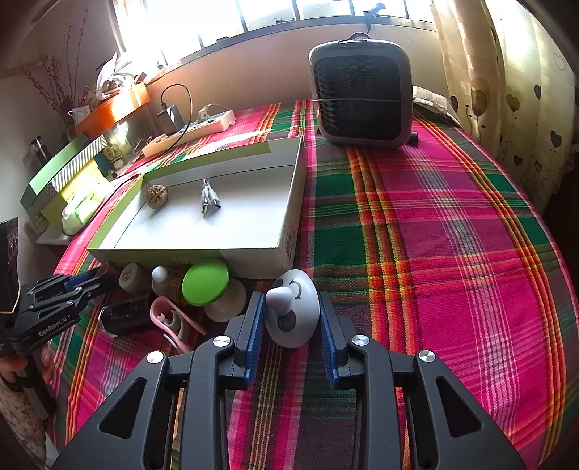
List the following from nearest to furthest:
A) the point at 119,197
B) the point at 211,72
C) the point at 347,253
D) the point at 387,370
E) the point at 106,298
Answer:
the point at 387,370, the point at 347,253, the point at 106,298, the point at 119,197, the point at 211,72

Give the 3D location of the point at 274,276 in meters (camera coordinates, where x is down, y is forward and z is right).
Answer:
(0.022, 0.144, -0.008)

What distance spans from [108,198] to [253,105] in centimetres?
44.1

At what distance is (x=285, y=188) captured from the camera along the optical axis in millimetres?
213

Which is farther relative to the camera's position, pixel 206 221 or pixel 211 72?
pixel 211 72

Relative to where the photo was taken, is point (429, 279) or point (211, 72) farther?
point (211, 72)

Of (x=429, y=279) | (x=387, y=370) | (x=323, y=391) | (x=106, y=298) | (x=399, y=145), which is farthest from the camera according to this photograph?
(x=399, y=145)

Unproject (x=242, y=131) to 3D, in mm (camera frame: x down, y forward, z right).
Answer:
(-207, 372, -85)

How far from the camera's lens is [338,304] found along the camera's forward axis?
0.428 ft

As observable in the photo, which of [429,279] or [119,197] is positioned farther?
[119,197]

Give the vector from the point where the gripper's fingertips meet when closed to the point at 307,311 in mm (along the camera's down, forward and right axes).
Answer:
(-4, -25, 8)

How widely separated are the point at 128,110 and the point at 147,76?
14.5 cm

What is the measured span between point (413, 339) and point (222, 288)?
0.11 meters

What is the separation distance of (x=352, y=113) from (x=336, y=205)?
11.6cm

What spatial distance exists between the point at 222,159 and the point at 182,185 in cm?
7.7

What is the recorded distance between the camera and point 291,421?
91 mm

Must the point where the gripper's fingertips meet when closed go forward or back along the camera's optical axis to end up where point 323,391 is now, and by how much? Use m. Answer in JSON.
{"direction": "back", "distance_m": 0.030}

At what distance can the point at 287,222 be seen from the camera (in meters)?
0.14

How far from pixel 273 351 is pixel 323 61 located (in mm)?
268

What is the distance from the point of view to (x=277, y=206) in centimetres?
20.0

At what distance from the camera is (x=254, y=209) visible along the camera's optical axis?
0.20 m

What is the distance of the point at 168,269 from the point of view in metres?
0.16

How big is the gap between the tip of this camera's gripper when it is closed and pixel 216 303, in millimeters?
49

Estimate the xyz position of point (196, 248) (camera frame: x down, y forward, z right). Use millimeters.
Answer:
(3, 134, -58)

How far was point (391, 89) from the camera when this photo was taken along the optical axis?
0.17 meters

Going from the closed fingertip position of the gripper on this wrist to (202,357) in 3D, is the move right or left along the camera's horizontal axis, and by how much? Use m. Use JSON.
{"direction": "left", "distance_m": 0.031}

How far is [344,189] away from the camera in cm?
19.9
